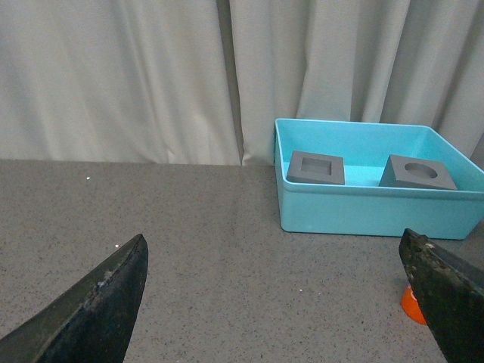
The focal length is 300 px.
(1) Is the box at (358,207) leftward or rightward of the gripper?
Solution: I'm going with right.
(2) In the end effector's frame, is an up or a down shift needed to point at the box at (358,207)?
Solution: You'd move down.
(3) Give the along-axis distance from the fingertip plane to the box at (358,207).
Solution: 11.5 inches.
